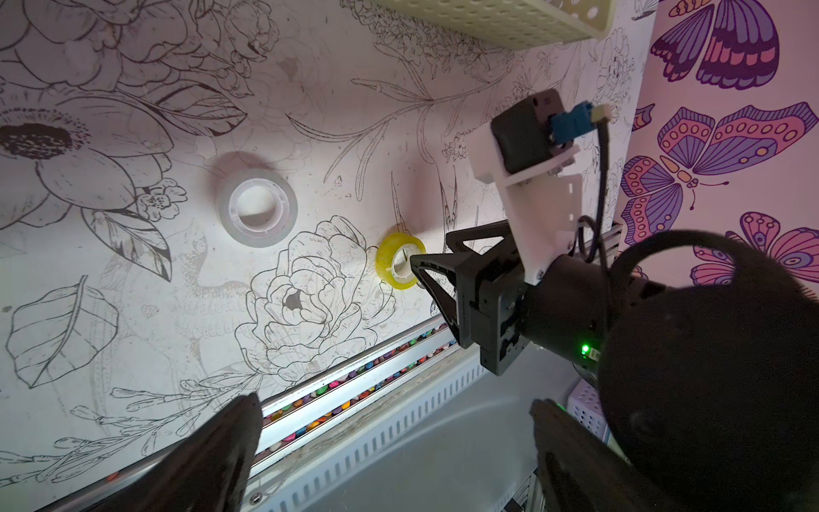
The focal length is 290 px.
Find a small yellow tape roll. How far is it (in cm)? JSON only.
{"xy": [399, 246], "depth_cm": 25.6}
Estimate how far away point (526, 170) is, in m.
0.15
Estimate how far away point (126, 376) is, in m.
0.17
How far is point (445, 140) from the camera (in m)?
0.28
